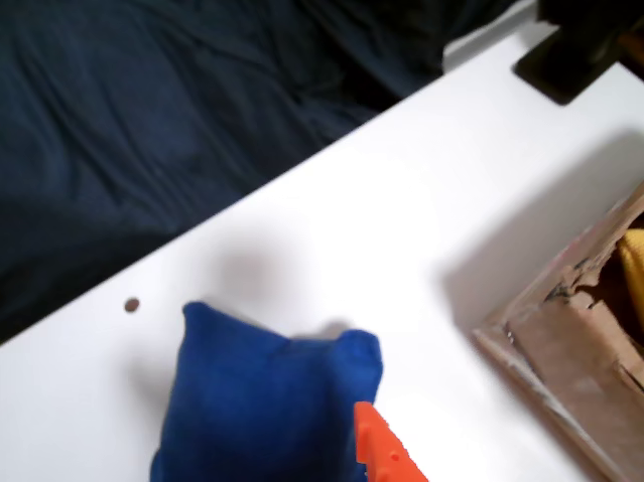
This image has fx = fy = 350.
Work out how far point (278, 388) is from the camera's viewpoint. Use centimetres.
about 14.7 centimeters
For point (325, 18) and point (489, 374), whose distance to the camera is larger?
point (325, 18)
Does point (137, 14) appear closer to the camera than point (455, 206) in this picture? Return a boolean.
false
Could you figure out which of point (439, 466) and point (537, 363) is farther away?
point (439, 466)
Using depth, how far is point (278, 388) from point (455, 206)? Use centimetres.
about 13.0 centimeters
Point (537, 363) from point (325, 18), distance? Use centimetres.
about 30.4 centimeters
